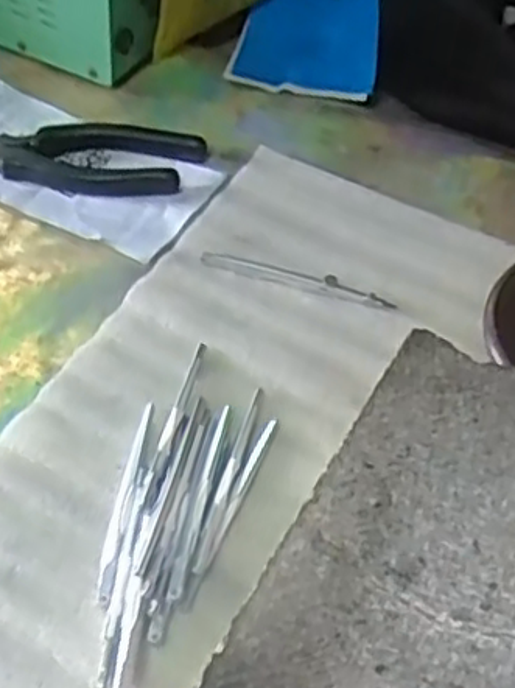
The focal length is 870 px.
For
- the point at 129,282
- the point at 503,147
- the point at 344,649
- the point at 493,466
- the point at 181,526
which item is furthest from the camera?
the point at 503,147

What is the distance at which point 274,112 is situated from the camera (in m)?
0.564

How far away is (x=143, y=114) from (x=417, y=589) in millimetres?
372

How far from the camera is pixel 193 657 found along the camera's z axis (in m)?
0.352

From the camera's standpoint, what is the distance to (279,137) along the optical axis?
1.785ft

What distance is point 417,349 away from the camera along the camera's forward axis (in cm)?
37.8

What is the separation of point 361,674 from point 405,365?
0.135m

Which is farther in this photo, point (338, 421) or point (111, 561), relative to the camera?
point (338, 421)

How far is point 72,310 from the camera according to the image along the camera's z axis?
47.4 cm

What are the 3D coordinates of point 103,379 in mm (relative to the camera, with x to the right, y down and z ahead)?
(-78, 18, 439)

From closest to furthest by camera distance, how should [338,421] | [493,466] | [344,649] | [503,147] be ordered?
[344,649] → [493,466] → [338,421] → [503,147]

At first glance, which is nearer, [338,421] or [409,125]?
[338,421]

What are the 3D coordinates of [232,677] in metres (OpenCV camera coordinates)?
(-0.009, 0.115, 0.293)

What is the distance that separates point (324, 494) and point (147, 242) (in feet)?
0.718

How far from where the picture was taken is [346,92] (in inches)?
22.61

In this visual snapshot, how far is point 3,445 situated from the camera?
0.416 metres

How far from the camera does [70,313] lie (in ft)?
1.551

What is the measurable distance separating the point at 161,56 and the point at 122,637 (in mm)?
407

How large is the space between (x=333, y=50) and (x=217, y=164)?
4.89 inches

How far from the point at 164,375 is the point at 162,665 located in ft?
0.480

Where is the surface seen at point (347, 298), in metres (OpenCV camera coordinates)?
(0.048, -0.024, 0.472)

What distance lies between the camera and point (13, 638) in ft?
1.170
